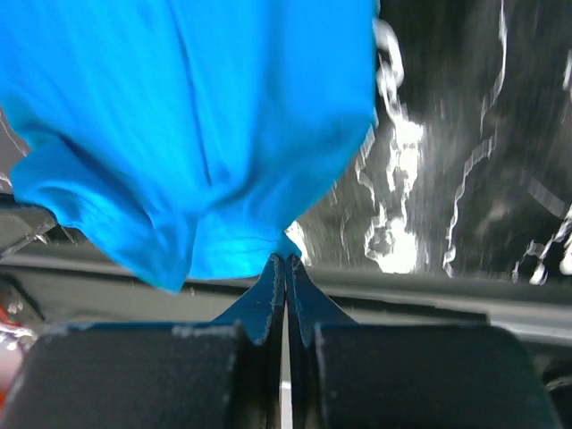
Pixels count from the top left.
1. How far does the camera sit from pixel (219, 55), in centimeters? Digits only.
17
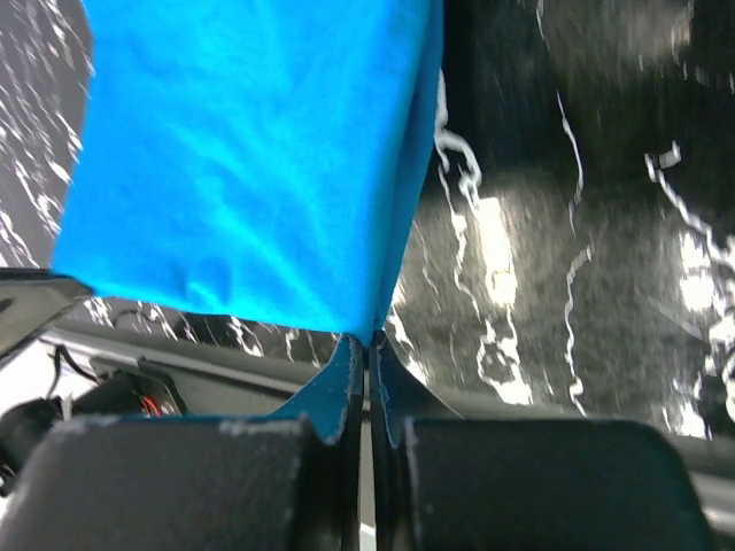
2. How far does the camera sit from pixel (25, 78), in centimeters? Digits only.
38
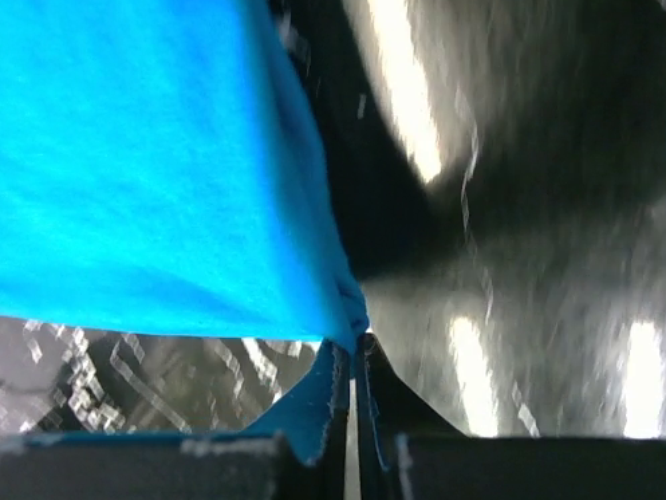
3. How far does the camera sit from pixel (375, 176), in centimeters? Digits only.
13
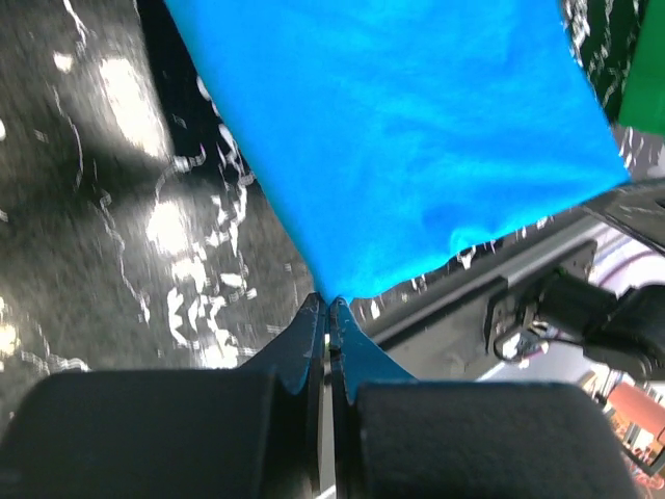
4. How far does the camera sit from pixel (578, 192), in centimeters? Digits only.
22
